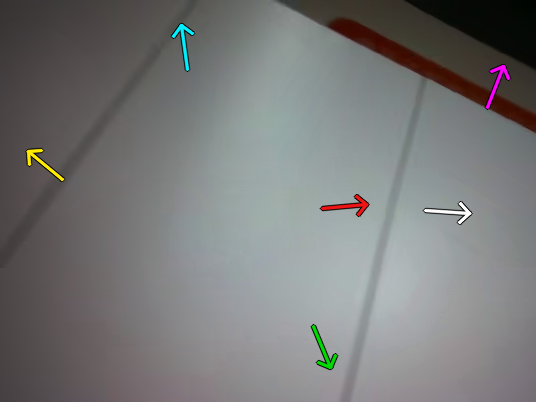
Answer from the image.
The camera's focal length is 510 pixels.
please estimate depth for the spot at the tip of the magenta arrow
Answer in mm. 2182 mm
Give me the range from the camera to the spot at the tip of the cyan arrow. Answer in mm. 791 mm
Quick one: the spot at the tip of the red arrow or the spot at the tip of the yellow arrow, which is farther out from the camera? the spot at the tip of the red arrow
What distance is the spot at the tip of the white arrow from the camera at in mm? 762 mm
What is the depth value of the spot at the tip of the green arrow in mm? 588 mm
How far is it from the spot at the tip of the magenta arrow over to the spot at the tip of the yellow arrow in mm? 2098 mm
